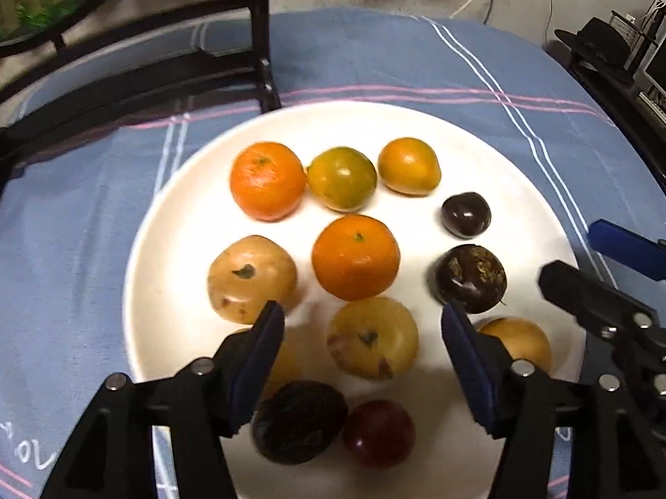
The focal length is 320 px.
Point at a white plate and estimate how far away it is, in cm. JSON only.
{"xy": [172, 323], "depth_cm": 13.6}
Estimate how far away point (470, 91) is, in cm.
27.7
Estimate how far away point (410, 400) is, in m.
0.141
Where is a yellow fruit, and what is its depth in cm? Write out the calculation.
Location: (342, 180)
Endpoints: (314, 159), (370, 197)
Size in the image = sqrt((370 - 314)**2 + (197 - 159)**2) = 68 px
Physical size ~ 4.0 cm
Distance = focal length * physical size / size in the image = 320 * 4.0 / 68 = 18.8 cm
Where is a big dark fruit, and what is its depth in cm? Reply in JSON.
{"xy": [297, 424], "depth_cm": 9.8}
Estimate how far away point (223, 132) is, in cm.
23.6
